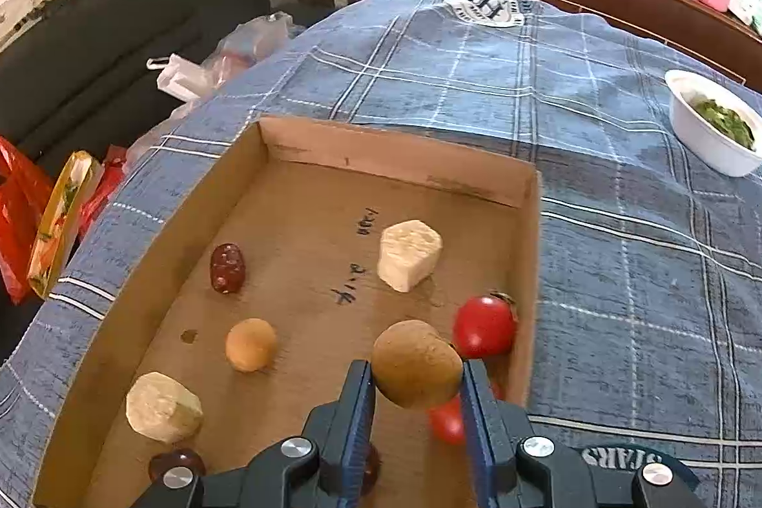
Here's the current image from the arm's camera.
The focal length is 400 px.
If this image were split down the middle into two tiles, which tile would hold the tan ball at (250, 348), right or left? Left
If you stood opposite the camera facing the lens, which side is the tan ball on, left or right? Right
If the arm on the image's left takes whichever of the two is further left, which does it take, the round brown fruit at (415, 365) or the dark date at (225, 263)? The dark date
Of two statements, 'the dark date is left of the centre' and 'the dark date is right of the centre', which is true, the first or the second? The first
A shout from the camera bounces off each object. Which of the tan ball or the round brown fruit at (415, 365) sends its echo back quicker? The round brown fruit
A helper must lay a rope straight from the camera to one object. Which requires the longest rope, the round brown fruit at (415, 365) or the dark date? The dark date
